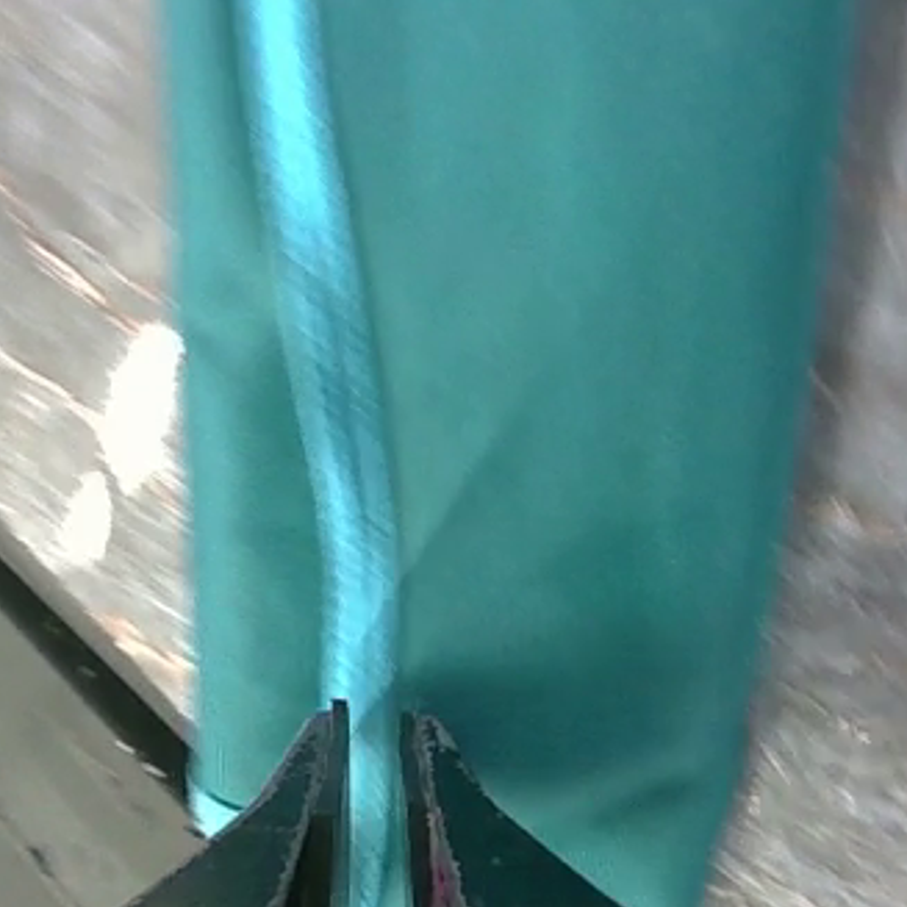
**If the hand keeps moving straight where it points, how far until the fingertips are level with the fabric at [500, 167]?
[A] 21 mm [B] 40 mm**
[B] 40 mm

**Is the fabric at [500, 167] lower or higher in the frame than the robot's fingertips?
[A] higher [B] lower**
[A] higher

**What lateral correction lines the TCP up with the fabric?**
15 mm right.

